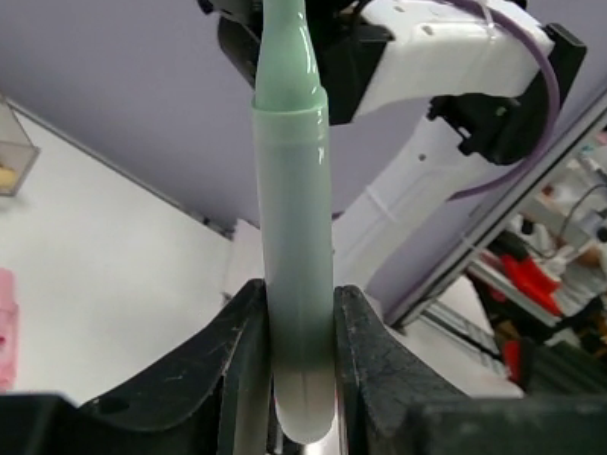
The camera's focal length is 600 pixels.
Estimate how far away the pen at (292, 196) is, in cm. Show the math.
Real span ~ 1.3 cm
Edges: (259, 198), (330, 195)
Span in pixels = sqrt((330 - 259)**2 + (198 - 195)**2) = 71 px
Depth = focal length * real span / span in pixels = 600 * 1.3 / 71 = 11.0 cm
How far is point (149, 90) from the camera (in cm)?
78.2
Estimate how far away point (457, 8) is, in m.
0.396
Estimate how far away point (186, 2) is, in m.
0.730
